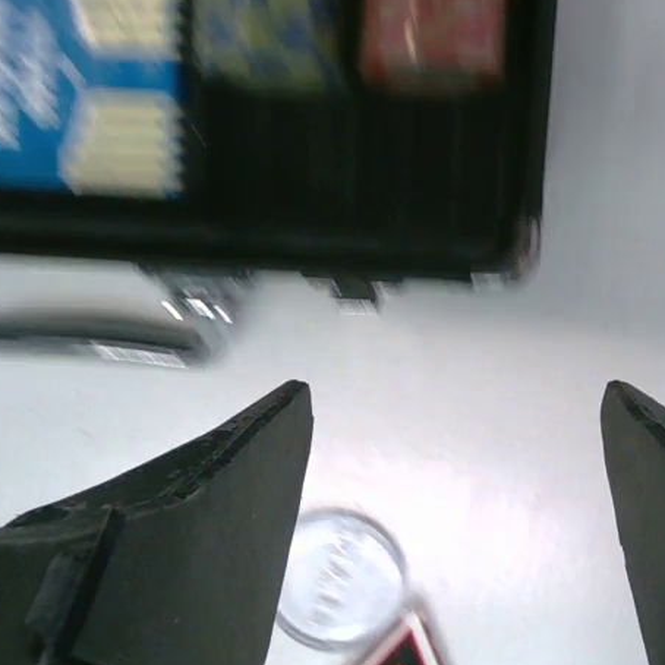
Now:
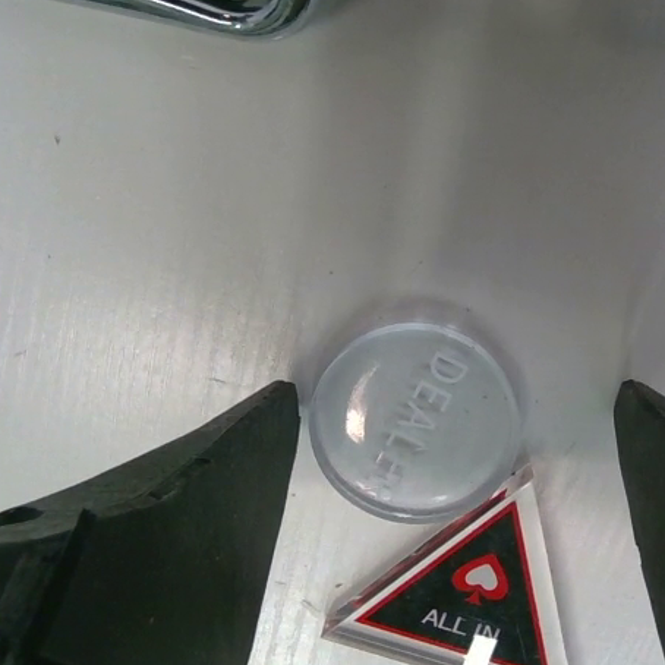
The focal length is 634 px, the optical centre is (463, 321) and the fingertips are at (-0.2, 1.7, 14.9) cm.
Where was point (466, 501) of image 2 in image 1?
[376, 631]
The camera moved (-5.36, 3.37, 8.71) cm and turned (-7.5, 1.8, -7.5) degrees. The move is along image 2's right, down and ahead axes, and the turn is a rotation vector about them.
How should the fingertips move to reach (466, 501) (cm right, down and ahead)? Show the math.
In image 1: (376, 631)
Lens distortion: small
Without the rotation = (376, 631) rotated by (7.5, -1.8, 7.5) degrees = (328, 521)
Disparity in x = 328 − 466 = -138 px
Pixels from centre = 328 − 463 = -135 px
Depth = (focal length × move right − pixels from centre × move ahead) / disparity = (634 × (-5.36) − (-135) × 8.71) / (-138) = (-3398.24 − (-1175.85)) / (-138) = -2222.39 / (-138) = 16.1 cm
Right of the camera = (x − centre x) × depth / focal length = (466 − 463) × 16.1 / 634 = 0.1 cm
Down from the camera = (y − centre y) × depth / focal length = (501 − 321) × 16.1 / 634 = 4.6 cm
From the fingertips = (right, down, depth) − fingertips = (0.1, 4.6, 16.1) − (-0.2, 1.7, 14.9) = (0.3, 2.9, 1.2) cm
Between the fingers? no
